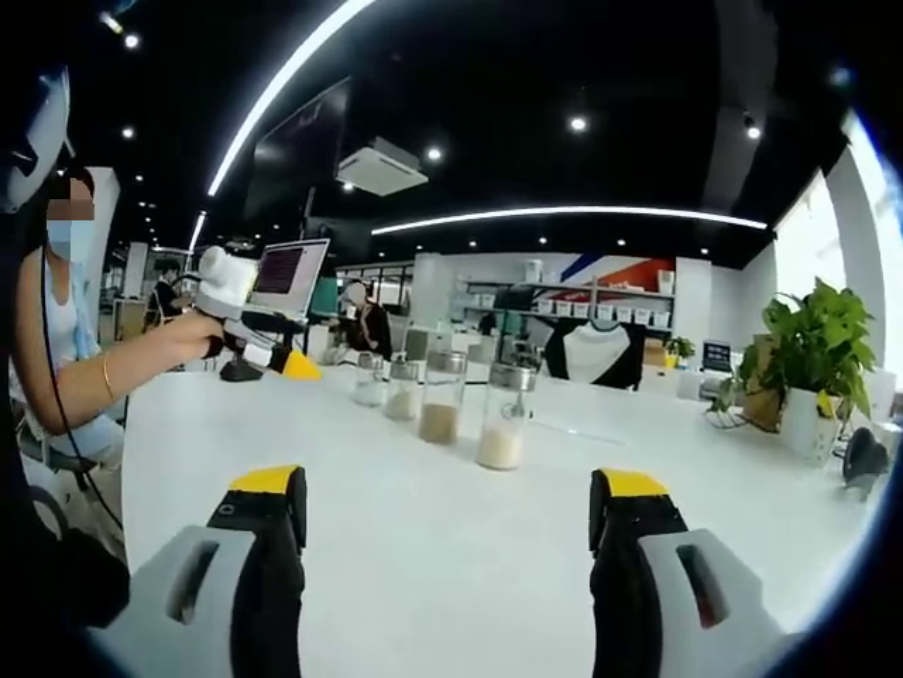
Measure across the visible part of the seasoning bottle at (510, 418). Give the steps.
True size ~ 4.5 cm
Opposite edges: (486, 414), (525, 421)
Size in the image = sqrt((525 - 486)**2 + (421 - 414)**2) = 40 px
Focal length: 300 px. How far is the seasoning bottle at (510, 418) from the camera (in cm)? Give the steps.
Depth = focal length * true size / size in the image = 300 * 4.5 / 40 = 33.8 cm
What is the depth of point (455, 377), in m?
0.379
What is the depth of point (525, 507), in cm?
24.2
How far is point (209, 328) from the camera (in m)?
0.266
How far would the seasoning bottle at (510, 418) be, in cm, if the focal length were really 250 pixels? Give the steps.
Depth = focal length * true size / size in the image = 250 * 4.5 / 40 = 28.1 cm
